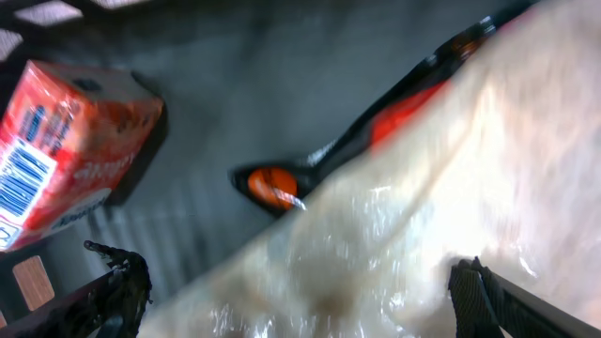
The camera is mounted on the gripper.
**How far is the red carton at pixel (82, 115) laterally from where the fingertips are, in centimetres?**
Looks like 7.2 centimetres left.

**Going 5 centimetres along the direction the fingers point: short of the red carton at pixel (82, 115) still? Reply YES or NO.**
NO

